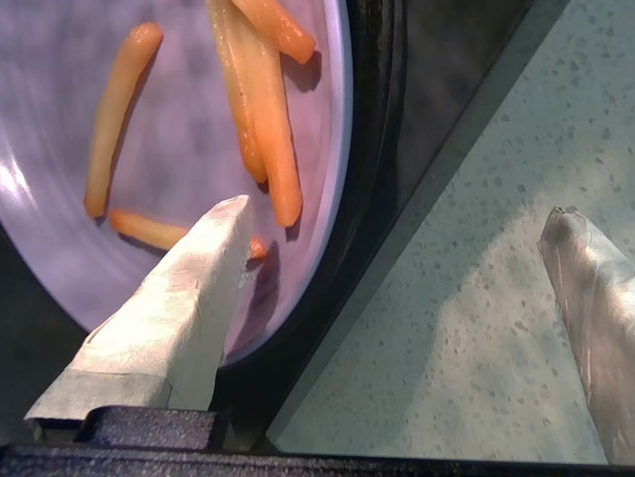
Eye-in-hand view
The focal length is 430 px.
Pixel <544, 376> — depth? In centimetres, please. Leave out the unit.
15.8
Tell me the distance from the viewpoint to pixel <145, 140>. In centimetres, please. Leave out the unit.
18.0
If I'm looking through this camera, how far away is pixel <522, 355>? In centimetres, please. Leave out the unit.
16.1
Need to know how much deeper pixel <63, 160> is than pixel <530, 230>. In centimetres, please. Leave out the unit.
5.4
